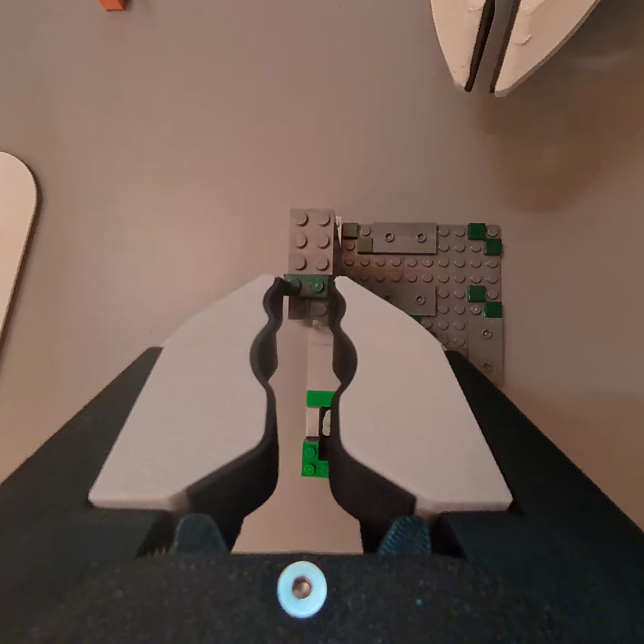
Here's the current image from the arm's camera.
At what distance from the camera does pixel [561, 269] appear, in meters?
0.21 m.
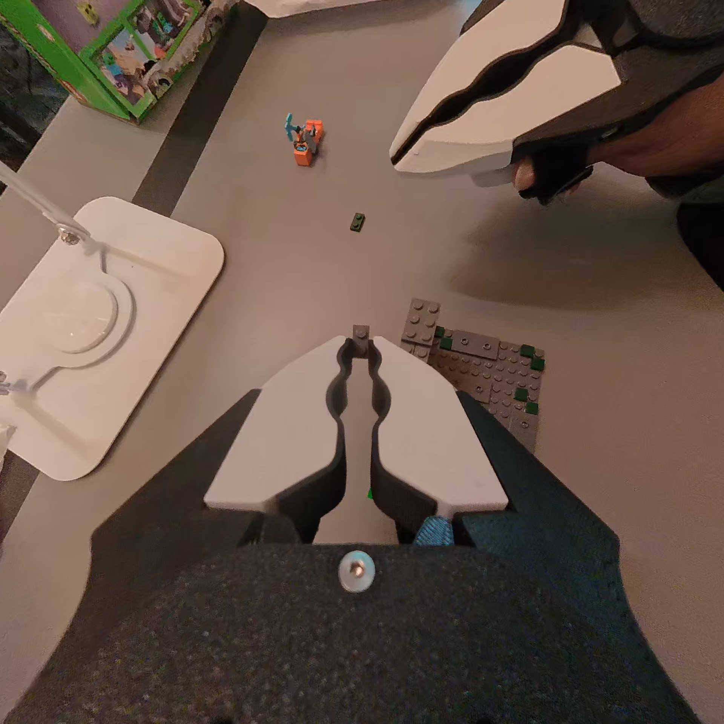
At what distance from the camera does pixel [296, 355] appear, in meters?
0.24 m.
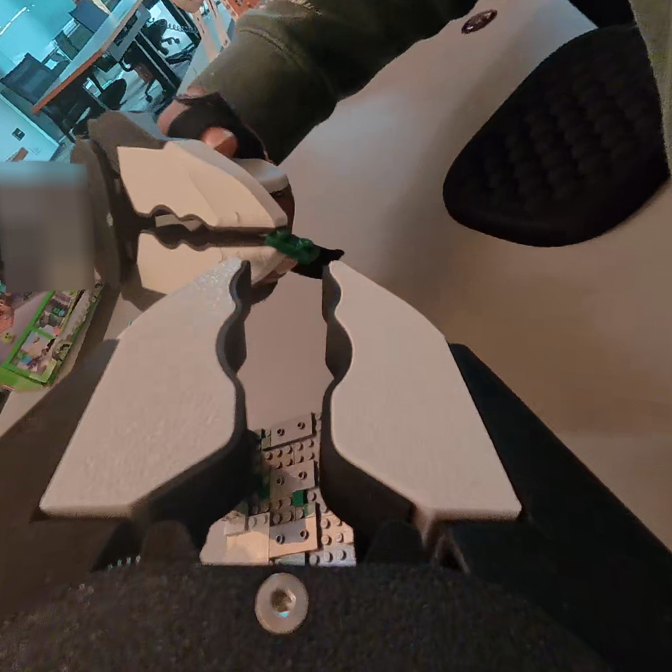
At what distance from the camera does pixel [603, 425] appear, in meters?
0.22 m.
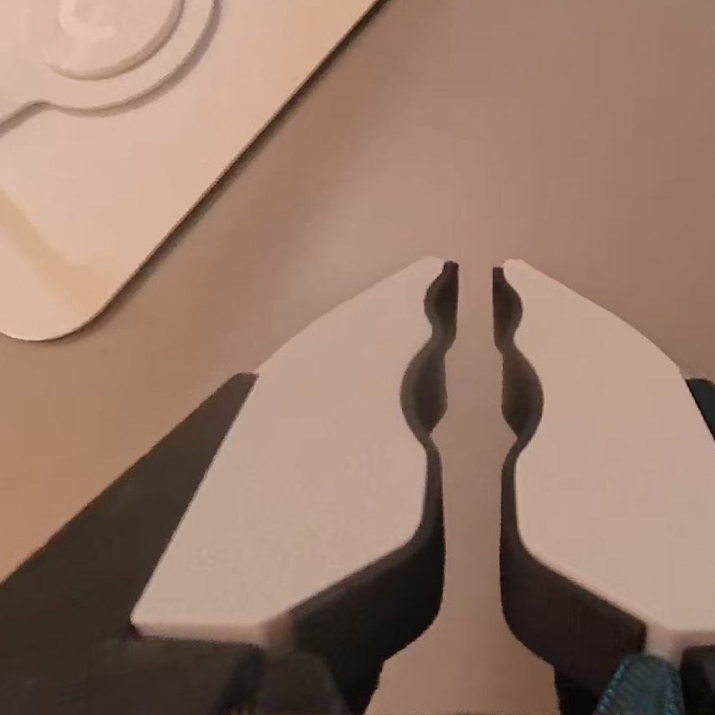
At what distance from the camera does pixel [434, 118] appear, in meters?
0.23 m.
